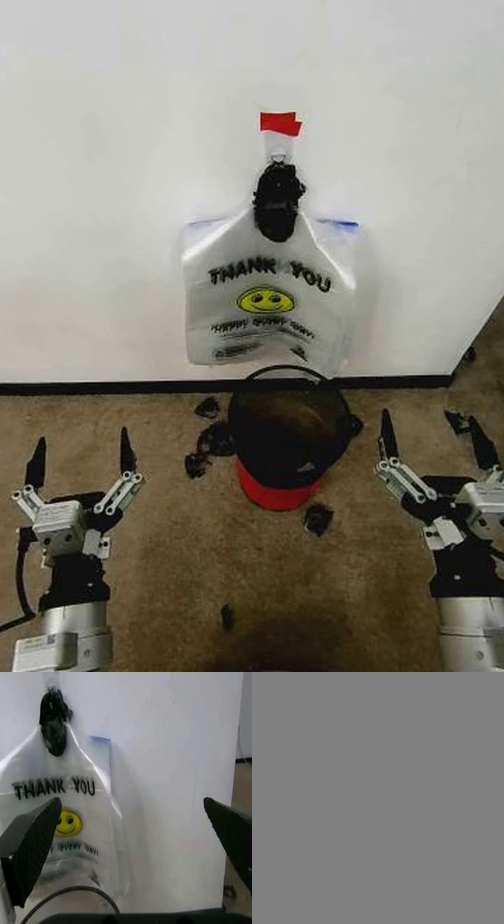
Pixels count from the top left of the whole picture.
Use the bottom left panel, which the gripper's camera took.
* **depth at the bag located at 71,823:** 19 inches
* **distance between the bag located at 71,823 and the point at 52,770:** 5 inches
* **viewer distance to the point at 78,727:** 18 inches
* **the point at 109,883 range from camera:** 18 inches
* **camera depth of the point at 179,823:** 21 inches
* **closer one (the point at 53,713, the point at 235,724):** the point at 53,713
